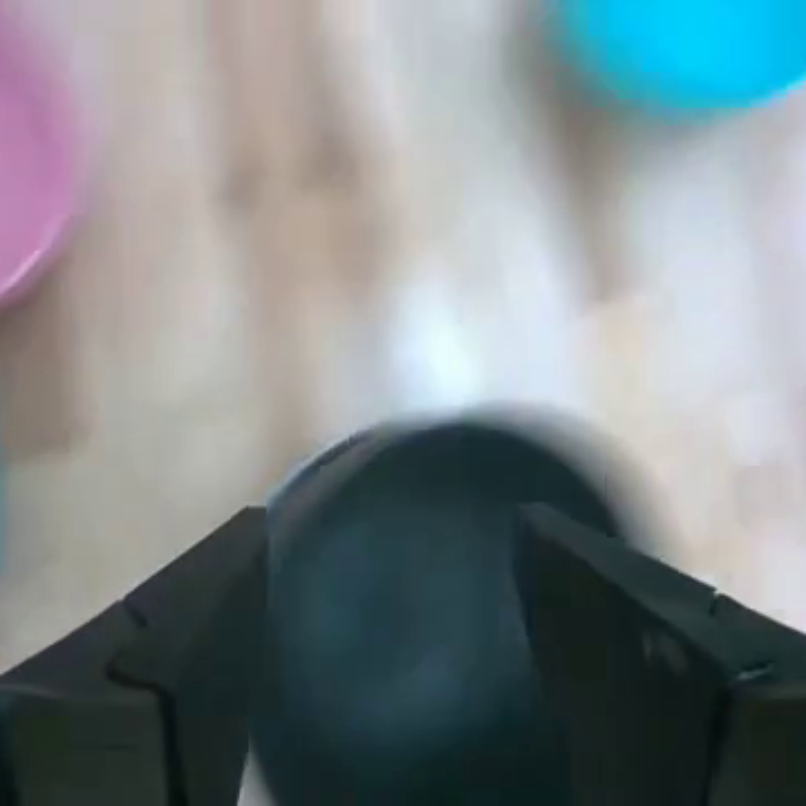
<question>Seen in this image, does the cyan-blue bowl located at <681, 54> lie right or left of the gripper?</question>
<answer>Right</answer>
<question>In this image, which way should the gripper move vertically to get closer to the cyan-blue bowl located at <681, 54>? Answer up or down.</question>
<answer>Up</answer>
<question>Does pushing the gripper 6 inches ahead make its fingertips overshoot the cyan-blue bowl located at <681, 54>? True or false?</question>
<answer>False</answer>
